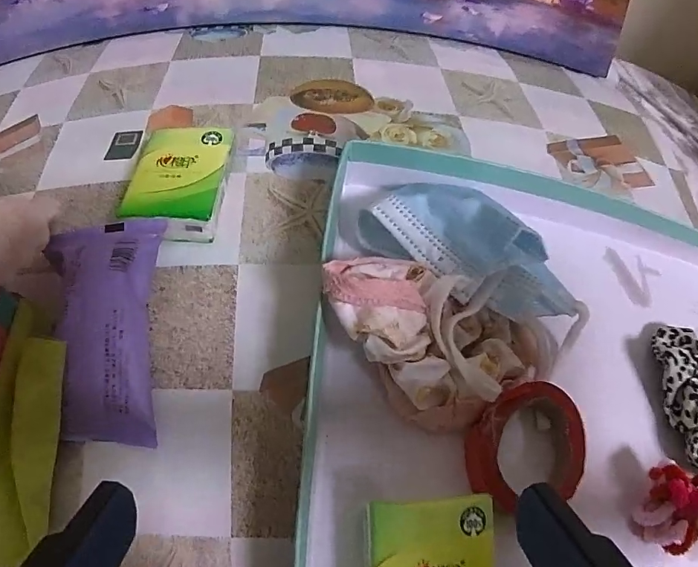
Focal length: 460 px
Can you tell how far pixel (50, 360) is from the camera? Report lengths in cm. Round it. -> The camera is 15 cm from pixel (50, 360).
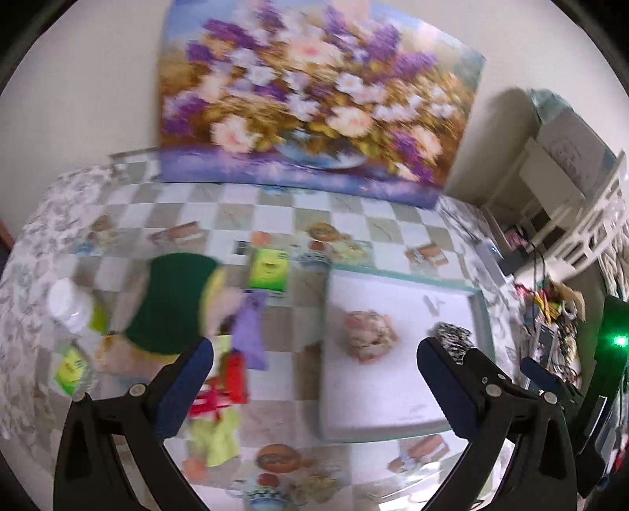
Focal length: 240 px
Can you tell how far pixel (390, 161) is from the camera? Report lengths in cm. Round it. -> The camera is 42 cm from pixel (390, 161).
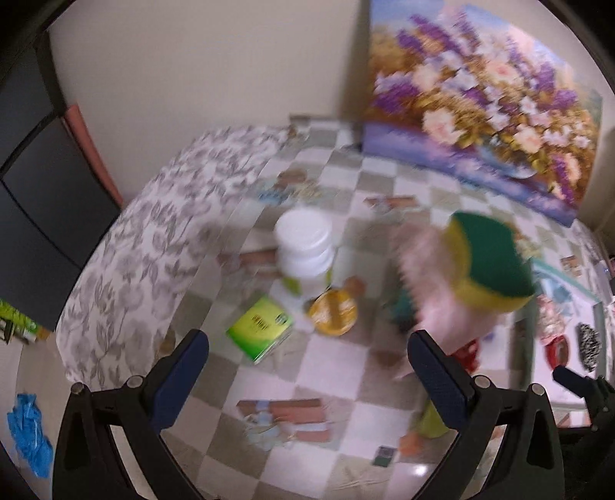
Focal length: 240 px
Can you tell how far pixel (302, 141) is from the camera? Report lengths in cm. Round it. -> The camera is 48 cm from pixel (302, 141).
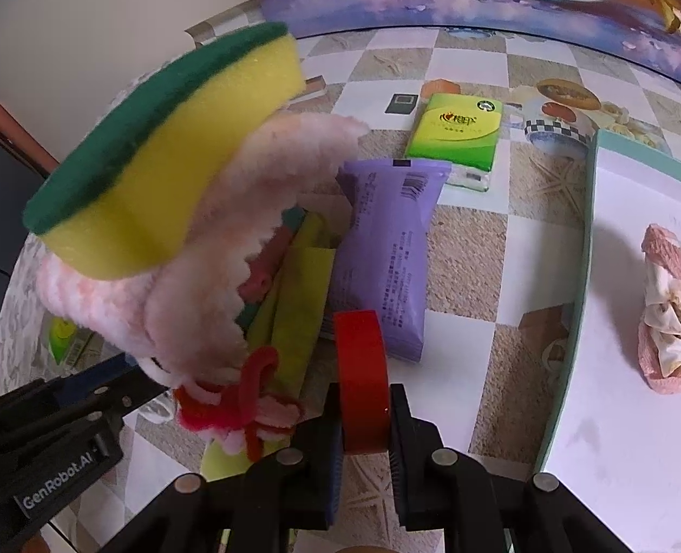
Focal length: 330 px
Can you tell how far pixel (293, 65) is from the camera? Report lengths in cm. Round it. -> The camera is 10 cm from pixel (293, 65).
